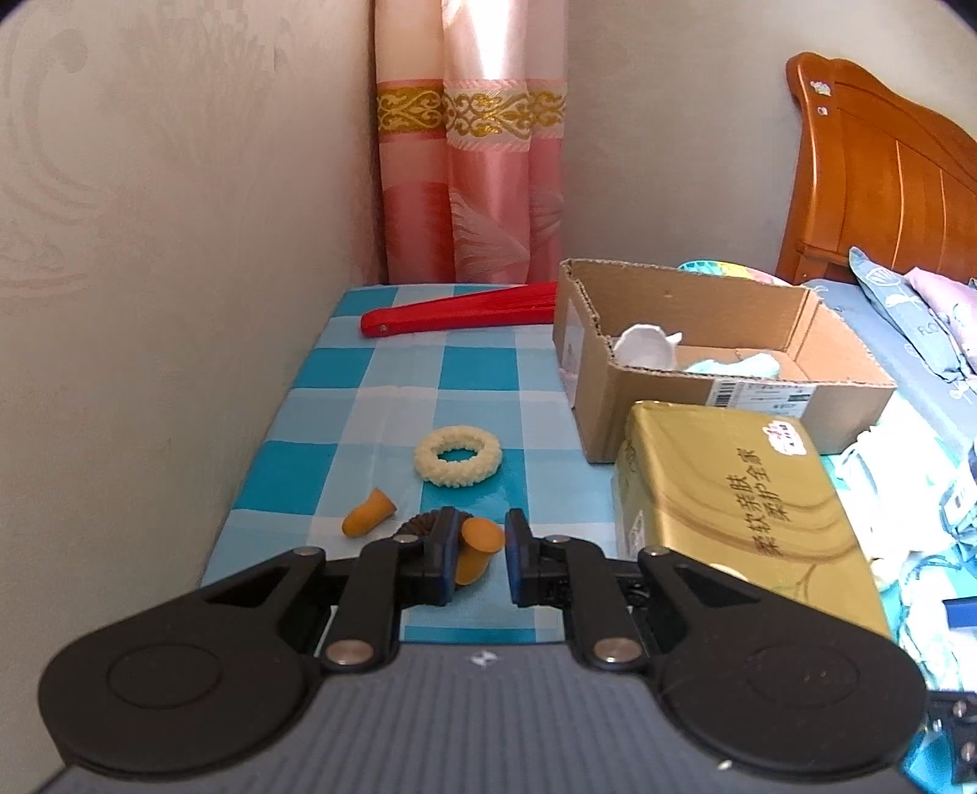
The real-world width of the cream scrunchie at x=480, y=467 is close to 4.7 cm.
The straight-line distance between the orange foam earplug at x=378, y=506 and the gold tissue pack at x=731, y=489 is 15.9 cm.
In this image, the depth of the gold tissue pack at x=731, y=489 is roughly 15.5 cm.
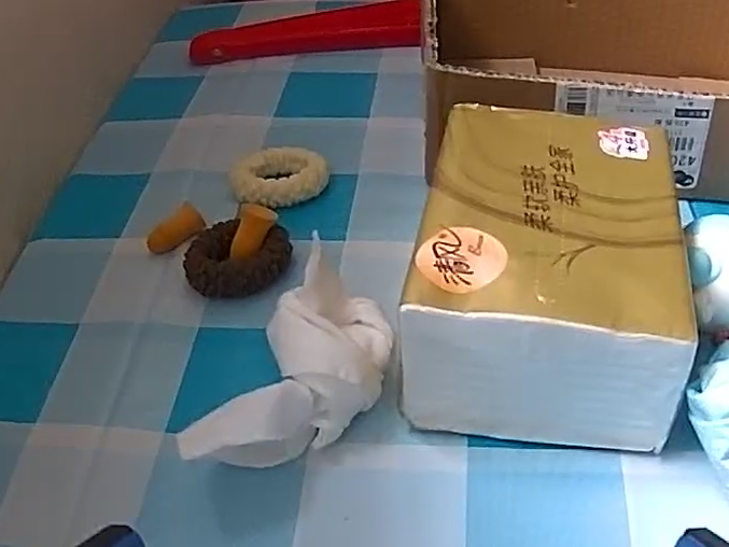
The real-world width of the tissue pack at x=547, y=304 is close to 9.2 cm.
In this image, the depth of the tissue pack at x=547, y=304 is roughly 24.6 cm.
